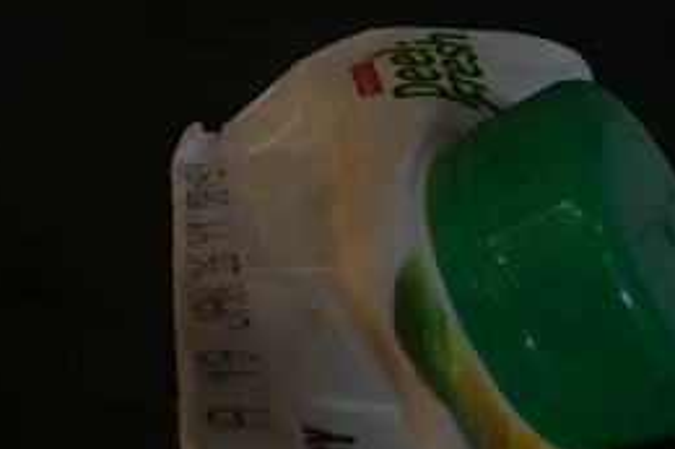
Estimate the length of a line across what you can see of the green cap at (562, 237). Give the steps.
Physical size ≈ 2.4 cm
Endpoints: (502, 116), (661, 434)
Size in pixels = √((661 - 502)² + (434 - 116)²) = 356 px
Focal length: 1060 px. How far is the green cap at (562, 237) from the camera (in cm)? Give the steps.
Depth = focal length · physical size / size in pixels = 1060 · 2.4 / 356 = 7.1 cm
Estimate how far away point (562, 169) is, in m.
0.066
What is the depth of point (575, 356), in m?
0.067
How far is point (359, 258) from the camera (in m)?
0.076
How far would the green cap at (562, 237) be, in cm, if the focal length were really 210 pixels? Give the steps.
Depth = focal length · physical size / size in pixels = 210 · 2.4 / 356 = 1.4 cm
